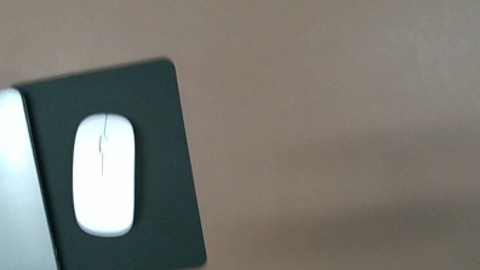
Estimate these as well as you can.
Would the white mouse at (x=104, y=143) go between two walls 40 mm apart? Nope.
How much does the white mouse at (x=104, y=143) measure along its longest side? Roughly 117 mm.
